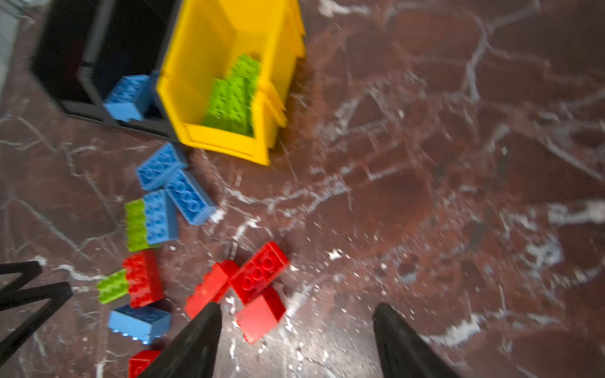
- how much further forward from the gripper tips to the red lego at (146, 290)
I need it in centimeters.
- 12.7 cm along the approach axis.
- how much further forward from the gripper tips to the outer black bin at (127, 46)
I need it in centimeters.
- 27.4 cm along the approach axis.
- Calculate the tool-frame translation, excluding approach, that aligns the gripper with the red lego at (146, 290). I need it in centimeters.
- To line the gripper up with the red lego at (146, 290) in its own frame, it should move 19.4 cm to the left and 14.3 cm down.
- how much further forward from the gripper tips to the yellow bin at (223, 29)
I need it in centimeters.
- 27.0 cm along the approach axis.
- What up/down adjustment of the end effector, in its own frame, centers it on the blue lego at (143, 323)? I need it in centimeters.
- The up/down move of the end effector in its own frame that lines it up with the blue lego at (143, 323) is 16.0 cm down.
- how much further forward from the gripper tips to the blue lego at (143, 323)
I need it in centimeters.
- 9.7 cm along the approach axis.
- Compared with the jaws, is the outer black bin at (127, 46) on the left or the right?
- Easy: left.
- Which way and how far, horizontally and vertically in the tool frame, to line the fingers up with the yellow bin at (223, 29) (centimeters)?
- It's 9.5 cm to the left and 13.8 cm up.
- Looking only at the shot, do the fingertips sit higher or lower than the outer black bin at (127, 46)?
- In the shot, the fingertips appear lower than the outer black bin at (127, 46).
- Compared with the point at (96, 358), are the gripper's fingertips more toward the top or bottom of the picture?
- The gripper's fingertips are nearer the top of the picture than the point at (96, 358).
